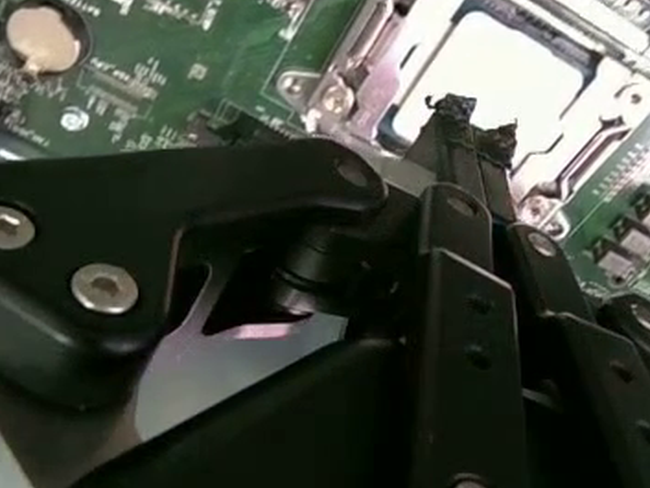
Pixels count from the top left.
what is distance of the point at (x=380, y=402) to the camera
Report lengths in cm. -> 8.0 cm
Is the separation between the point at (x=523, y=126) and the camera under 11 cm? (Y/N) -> N
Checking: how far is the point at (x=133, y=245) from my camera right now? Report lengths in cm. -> 8.1 cm
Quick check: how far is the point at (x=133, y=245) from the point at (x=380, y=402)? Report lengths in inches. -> 1.2 in
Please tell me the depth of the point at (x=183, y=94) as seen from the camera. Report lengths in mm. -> 219 mm
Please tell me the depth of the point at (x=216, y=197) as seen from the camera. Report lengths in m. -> 0.094 m
